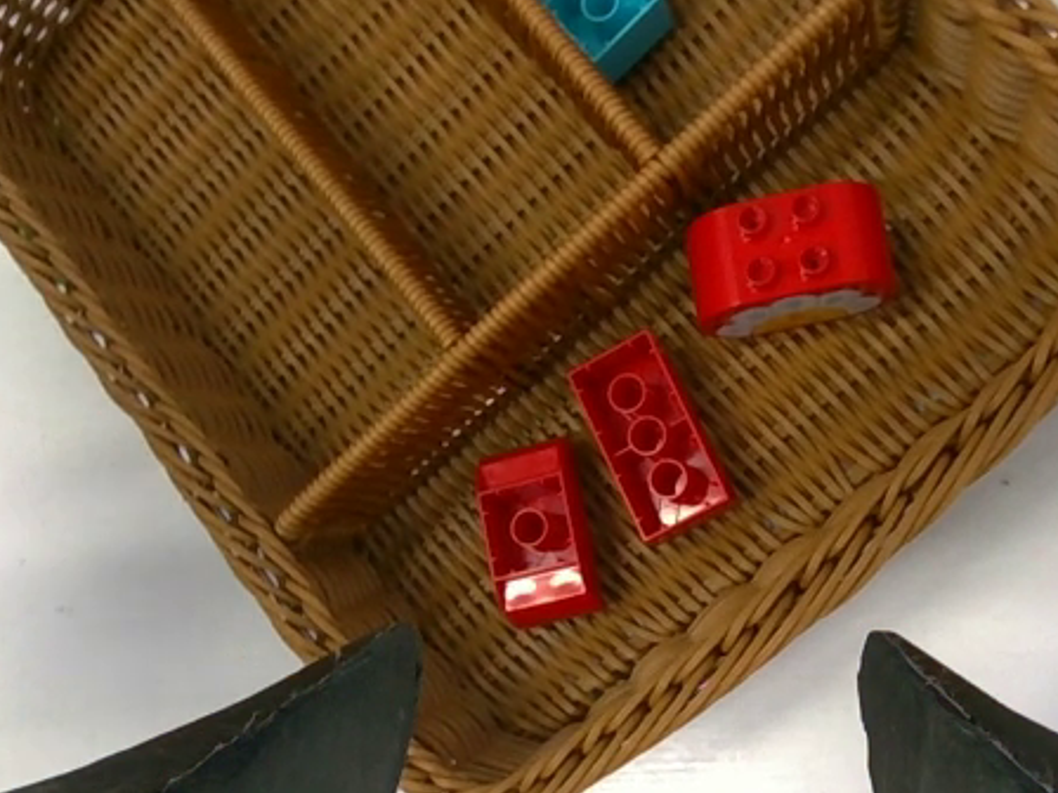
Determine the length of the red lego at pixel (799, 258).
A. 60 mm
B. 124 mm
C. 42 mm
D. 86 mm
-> A
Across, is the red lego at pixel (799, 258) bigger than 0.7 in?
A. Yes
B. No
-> A
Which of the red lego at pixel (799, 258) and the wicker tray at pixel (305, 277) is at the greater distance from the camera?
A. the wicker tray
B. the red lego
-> A
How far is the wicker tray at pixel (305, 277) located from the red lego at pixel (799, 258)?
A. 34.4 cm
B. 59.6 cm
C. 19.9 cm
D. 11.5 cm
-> C
